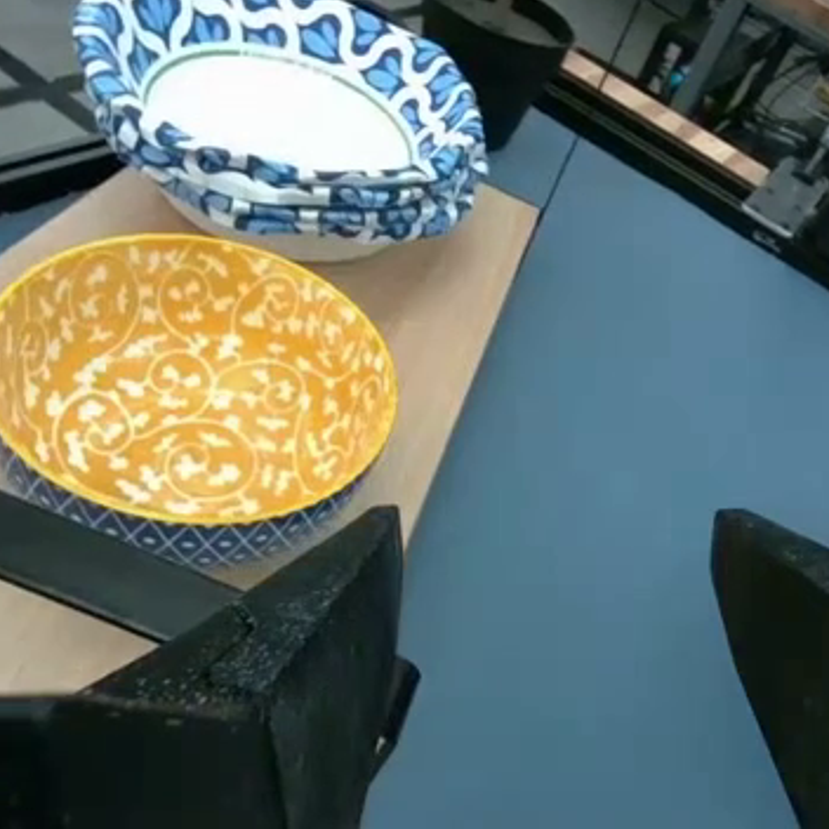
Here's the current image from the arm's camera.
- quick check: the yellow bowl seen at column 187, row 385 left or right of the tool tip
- Left
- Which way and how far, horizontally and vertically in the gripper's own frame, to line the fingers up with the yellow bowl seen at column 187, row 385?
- Left 0.113 meters, down 0.024 meters
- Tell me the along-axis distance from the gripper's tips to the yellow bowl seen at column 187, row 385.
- 0.150 meters
